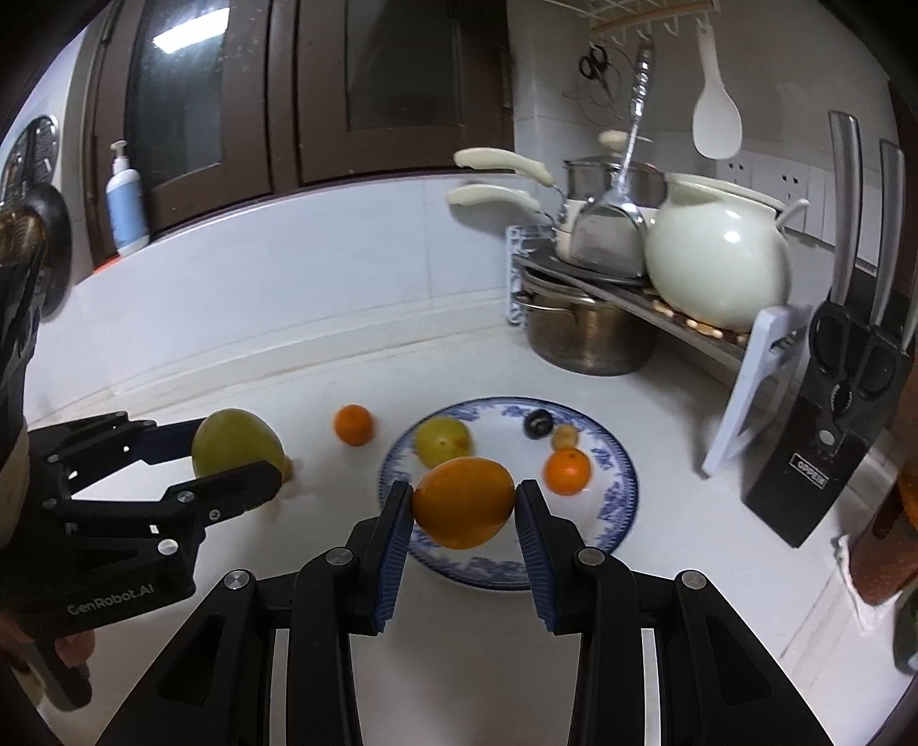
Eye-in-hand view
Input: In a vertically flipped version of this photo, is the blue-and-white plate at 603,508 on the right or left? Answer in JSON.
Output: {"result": "right"}
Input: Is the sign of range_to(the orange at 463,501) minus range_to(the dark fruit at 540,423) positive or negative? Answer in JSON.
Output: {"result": "negative"}
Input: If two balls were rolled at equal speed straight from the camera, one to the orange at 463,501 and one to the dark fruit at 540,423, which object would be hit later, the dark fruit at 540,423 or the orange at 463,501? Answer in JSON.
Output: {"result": "the dark fruit"}
